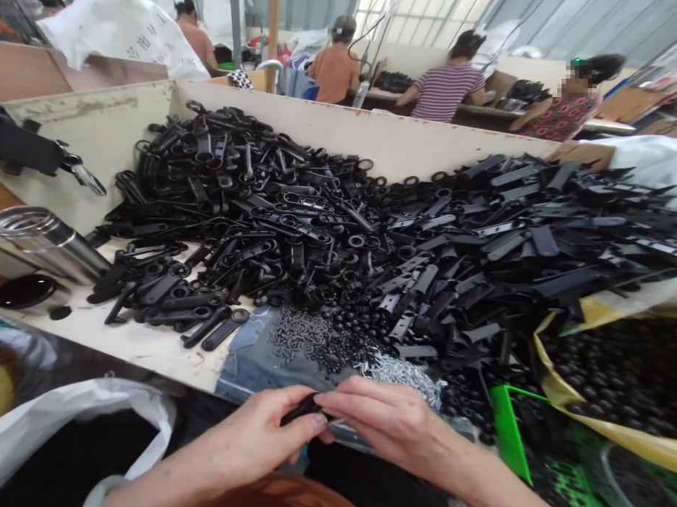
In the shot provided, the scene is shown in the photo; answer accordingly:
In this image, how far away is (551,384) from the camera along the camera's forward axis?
0.405 metres

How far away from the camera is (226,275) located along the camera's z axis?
384mm

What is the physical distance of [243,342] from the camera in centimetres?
33.4

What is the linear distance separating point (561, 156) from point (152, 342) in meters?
0.791

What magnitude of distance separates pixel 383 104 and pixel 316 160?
3038 millimetres

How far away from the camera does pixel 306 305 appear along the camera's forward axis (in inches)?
15.23

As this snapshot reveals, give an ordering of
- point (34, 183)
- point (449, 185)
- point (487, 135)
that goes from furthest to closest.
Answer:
point (449, 185) > point (487, 135) > point (34, 183)

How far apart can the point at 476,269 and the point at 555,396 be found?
23.3 centimetres

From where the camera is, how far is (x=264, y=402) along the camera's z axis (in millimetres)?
214

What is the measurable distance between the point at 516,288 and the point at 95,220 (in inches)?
29.78

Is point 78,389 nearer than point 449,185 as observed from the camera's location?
Yes

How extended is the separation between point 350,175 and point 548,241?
1.160 feet

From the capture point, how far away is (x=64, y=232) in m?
0.223

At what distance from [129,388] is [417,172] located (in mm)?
741

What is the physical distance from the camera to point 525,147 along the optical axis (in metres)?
0.492

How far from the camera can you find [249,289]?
0.385 m

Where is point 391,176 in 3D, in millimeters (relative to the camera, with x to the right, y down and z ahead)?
(106, -227, 561)

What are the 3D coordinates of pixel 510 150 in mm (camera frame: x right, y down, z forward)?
(284, -240, 496)

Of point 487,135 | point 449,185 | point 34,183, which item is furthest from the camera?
point 449,185

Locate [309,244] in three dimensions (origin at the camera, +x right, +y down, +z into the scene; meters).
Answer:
(-0.054, -0.020, 0.392)

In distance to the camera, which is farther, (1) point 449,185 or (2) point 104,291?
(1) point 449,185

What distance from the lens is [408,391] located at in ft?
0.814

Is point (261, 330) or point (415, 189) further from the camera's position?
point (415, 189)
